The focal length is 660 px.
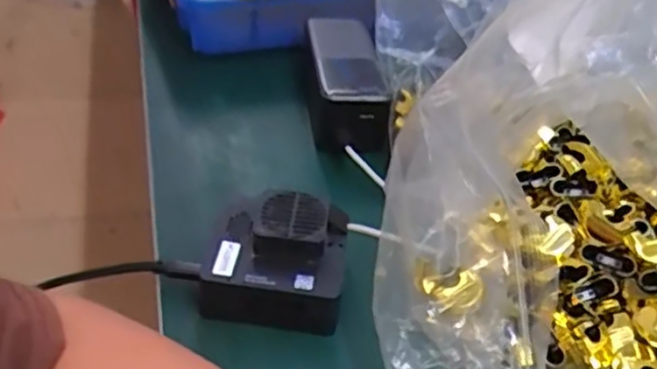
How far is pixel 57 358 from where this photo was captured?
256mm

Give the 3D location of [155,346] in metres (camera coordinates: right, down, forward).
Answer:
(-0.072, 0.067, 0.272)

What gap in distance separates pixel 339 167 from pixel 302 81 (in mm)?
111

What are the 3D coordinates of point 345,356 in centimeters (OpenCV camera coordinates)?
(1.0, 9.6, 36.7)

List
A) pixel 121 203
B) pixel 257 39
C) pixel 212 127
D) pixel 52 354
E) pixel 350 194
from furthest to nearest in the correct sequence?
pixel 121 203 → pixel 257 39 → pixel 212 127 → pixel 350 194 → pixel 52 354

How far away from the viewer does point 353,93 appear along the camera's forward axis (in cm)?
48.1

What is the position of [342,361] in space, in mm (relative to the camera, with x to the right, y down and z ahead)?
(8, 99, 368)

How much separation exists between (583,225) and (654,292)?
0.052m

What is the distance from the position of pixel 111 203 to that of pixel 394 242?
1359mm

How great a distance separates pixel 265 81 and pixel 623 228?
31.9 centimetres

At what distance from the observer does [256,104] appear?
54.7 cm

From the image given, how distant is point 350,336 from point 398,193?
0.083m

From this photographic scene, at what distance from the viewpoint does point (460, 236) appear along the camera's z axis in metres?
0.379

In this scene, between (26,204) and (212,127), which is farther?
(26,204)

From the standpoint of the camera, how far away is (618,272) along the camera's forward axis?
0.371 metres

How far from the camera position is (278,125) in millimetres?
527

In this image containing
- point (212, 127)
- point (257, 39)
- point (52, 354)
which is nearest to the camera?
point (52, 354)

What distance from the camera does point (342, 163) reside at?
1.595 feet

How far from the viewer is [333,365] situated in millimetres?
370

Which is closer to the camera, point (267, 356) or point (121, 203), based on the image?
point (267, 356)

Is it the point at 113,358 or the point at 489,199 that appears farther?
the point at 489,199

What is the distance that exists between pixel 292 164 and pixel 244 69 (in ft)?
0.428

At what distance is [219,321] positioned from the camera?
0.372 meters
